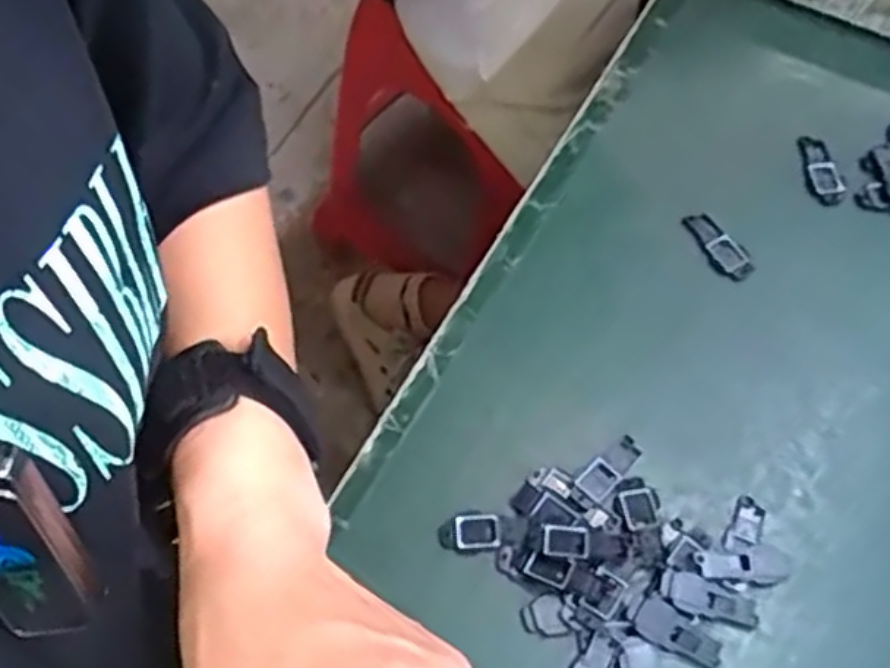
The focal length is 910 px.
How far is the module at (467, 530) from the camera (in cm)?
37.6
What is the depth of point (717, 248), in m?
0.434
